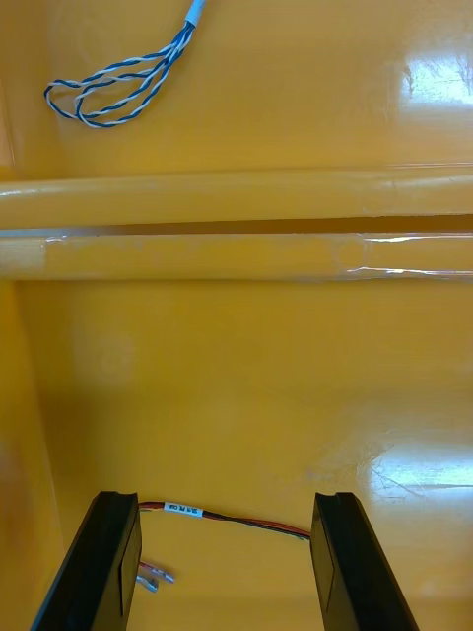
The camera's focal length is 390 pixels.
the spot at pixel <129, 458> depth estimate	23.0 cm
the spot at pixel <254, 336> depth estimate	20.7 cm
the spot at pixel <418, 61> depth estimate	17.0 cm
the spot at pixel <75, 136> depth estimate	18.0 cm
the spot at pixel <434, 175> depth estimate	12.5 cm
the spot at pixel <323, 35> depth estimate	16.7 cm
